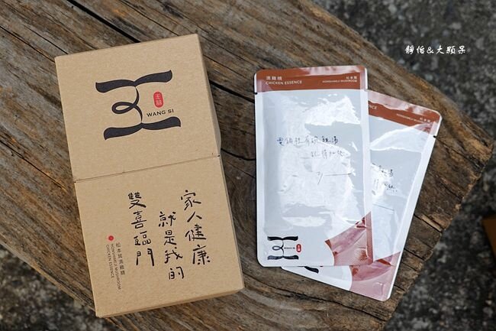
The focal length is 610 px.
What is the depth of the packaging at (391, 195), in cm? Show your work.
Edge pixels: (395, 97), (335, 286)
Physical size ≈ 17.2 cm
Apparent size = sqrt((395 - 335)^2 + (286 - 97)^2) = 198 px
Distance = focal length * physical size / apparent size = 610 * 17.2 / 198 = 53.0 cm
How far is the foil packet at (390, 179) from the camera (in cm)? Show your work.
Edge pixels: (395, 97), (335, 286)
Physical size ≈ 17.2 cm
Apparent size = sqrt((395 - 335)^2 + (286 - 97)^2) = 198 px
Distance = focal length * physical size / apparent size = 610 * 17.2 / 198 = 53.0 cm
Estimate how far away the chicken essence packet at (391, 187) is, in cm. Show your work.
Edge pixels: (395, 97), (334, 287)
Physical size ≈ 17.2 cm
Apparent size = sqrt((395 - 334)^2 + (287 - 97)^2) = 200 px
Distance = focal length * physical size / apparent size = 610 * 17.2 / 200 = 52.5 cm
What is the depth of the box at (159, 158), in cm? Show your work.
Edge pixels: (127, 44), (170, 304)
Physical size ≈ 21.5 cm
Apparent size = sqrt((170 - 127)^2 + (304 - 44)^2) = 264 px
Distance = focal length * physical size / apparent size = 610 * 21.5 / 264 = 49.7 cm
